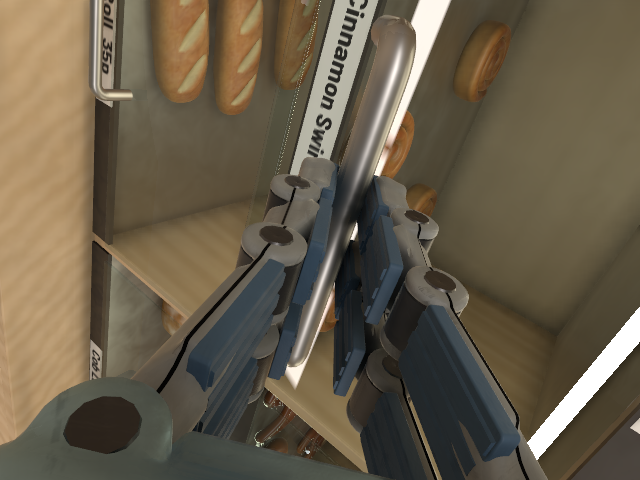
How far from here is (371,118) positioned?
13.4 cm

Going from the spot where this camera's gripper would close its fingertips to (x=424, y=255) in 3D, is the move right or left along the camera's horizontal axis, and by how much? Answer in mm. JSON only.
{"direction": "right", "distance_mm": 23}

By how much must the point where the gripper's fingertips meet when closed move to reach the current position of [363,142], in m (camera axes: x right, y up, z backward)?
(0.009, 0.035, 0.011)

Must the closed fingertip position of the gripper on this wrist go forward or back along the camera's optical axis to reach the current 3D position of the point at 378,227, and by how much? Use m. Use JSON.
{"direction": "back", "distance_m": 0.027}

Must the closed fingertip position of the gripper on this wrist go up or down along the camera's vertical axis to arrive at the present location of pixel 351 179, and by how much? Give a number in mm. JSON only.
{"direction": "up", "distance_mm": 24}

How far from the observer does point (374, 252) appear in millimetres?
120

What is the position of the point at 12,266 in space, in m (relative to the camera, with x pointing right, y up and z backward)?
(-0.388, -0.033, -0.537)

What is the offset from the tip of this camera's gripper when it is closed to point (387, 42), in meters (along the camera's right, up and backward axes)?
(0.015, 0.062, 0.021)

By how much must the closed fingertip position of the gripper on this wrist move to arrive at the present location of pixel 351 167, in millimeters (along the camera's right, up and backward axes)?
(5, 27, 6)

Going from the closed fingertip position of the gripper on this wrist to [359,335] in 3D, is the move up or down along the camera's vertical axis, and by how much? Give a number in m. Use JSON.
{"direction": "down", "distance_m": 0.024}

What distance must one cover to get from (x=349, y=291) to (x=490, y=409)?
80 mm

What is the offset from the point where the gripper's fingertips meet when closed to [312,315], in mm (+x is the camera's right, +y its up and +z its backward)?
(-8, -28, -24)

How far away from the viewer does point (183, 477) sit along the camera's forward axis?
0.147ft

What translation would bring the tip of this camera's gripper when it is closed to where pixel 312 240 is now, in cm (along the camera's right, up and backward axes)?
(-0.7, 0.3, 4.9)

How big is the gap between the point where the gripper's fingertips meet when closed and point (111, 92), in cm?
39.6

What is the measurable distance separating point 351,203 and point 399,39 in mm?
53

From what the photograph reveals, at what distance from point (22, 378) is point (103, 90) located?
47.0 cm

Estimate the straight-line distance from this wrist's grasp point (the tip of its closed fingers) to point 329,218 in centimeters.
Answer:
3.3

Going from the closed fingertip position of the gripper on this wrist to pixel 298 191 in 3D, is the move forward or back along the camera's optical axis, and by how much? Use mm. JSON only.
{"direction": "back", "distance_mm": 29}

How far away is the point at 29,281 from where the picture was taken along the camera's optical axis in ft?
1.858
